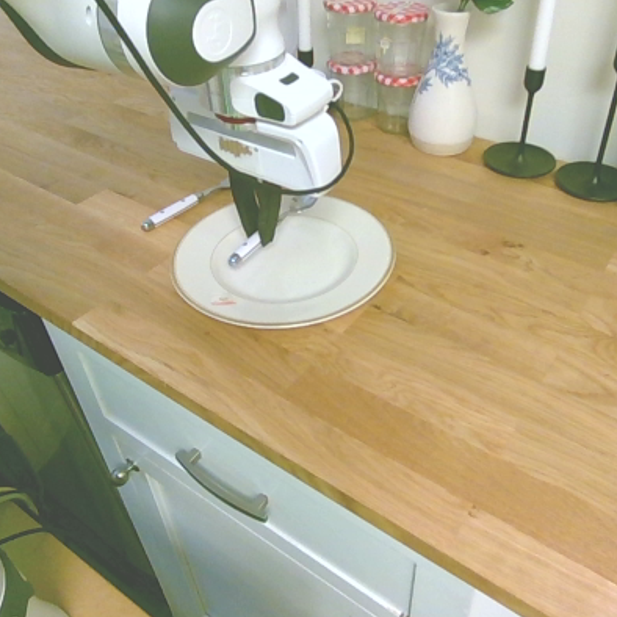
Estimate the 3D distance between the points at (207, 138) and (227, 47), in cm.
18.0
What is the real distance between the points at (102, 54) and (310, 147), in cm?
18.5
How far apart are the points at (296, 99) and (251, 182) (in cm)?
14.7
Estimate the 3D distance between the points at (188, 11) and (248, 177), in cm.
24.2
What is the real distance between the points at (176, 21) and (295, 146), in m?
0.17
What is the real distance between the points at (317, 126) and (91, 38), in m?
0.20
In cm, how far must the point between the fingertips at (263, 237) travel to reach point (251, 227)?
2.2
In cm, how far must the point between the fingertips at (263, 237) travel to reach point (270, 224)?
3.0
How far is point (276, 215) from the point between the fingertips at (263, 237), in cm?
3.7
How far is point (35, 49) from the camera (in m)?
0.49
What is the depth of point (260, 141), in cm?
60.4
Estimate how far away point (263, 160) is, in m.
0.61
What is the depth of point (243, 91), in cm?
54.8
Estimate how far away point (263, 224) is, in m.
0.68
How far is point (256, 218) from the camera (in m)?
0.70
